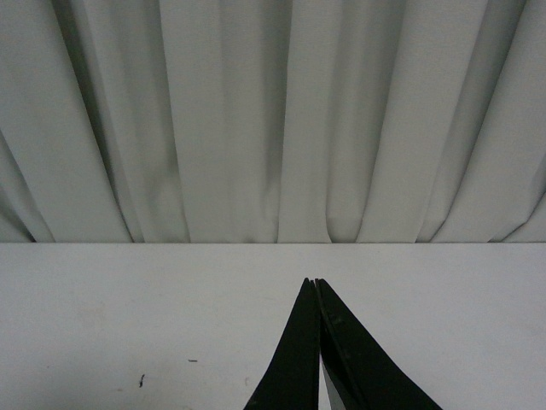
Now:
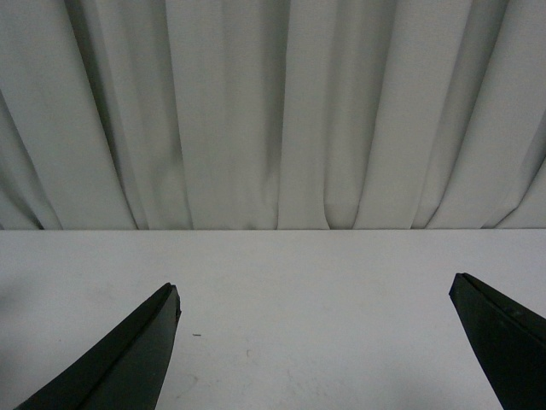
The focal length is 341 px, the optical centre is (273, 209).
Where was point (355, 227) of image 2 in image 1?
[358, 241]
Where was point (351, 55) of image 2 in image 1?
[355, 65]
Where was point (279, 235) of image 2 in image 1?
[279, 249]
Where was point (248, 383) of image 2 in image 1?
out of view
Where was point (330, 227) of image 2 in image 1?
[332, 241]
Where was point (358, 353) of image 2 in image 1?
hidden
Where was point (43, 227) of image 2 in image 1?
[34, 240]
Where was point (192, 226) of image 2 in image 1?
[189, 240]
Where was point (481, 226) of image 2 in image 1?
[489, 240]
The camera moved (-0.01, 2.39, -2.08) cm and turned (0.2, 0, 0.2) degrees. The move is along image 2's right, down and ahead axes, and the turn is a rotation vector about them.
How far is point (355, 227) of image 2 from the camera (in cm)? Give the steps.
Same point in image 1: (358, 241)
Lens distortion: small
Corrected for the turn = (358, 241) rotated by (-0.2, 0, -0.2) degrees = (358, 242)
Parallax in y = 242 - 227 = 15 px
Pixels from centre = 242 - 209 = 33 px
Depth = (focal length * move down - pixels from centre * move ahead) / parallax = (341 * 2.39 - 33 * (-2.08)) / 15 = (814.99 - (-68.64)) / 15 = 883.63 / 15 = 58.9 cm
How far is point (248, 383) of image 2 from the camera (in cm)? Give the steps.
Same point in image 1: out of view, so can't triangulate
Depth by eye: about 35.4 cm
